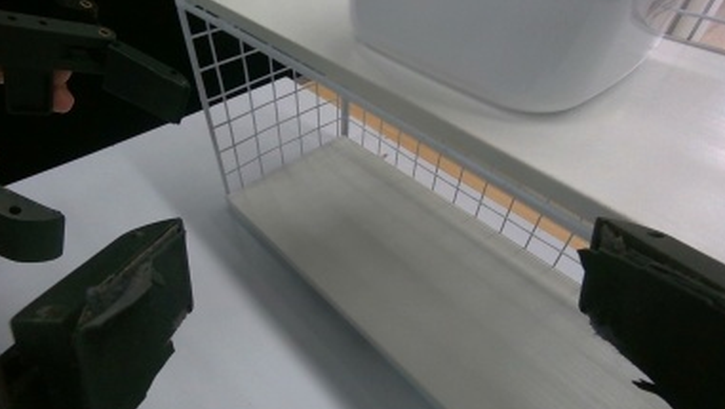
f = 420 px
Prompt: How long would a straight line from the point at column 613, row 373 to the point seen at column 507, row 38 be? No need to be exact.
Response: approximately 0.25 meters

Prompt: Let me know the depth of the point at column 670, row 263. No need to be exact.
Response: approximately 0.07 meters

Prompt: Taking depth into account, what's the distance between the point at column 682, row 404 and the point at column 339, row 63? No need to be exact.
Response: approximately 0.16 meters

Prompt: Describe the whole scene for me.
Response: A pale shelf unit with white wire mesh sides stands on a white surface, and its lower shelf is empty. A smooth white object with rounded corners sits on the upper shelf. Dark gripper jaws show at the lower left and right, with more dark gripper parts and a bit of a person's finger at the upper left.

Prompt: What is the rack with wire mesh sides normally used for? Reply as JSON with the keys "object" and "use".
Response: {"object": "rack with wire mesh sides", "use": "storing or displaying items on its shelves"}

Prompt: Guess how far the point seen at column 507, row 38 is from the lens. No need to be exact.
Response: approximately 0.14 meters

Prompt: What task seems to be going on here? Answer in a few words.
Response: Unclear; perhaps reaching toward a shelf

